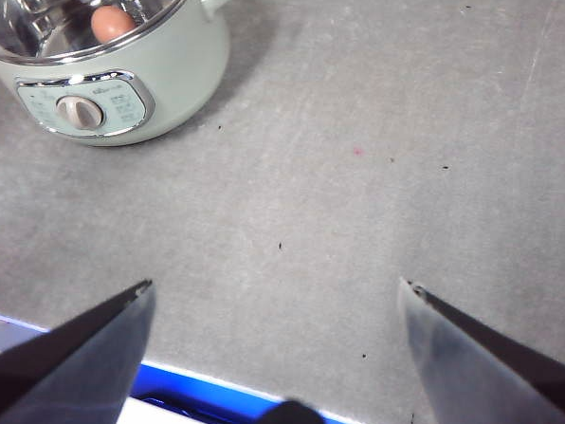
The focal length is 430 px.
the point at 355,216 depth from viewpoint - 42 centimetres
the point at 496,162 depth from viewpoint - 43 centimetres
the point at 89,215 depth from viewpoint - 45 centimetres
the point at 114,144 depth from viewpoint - 45 centimetres
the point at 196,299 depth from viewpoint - 39 centimetres
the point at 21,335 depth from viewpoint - 39 centimetres
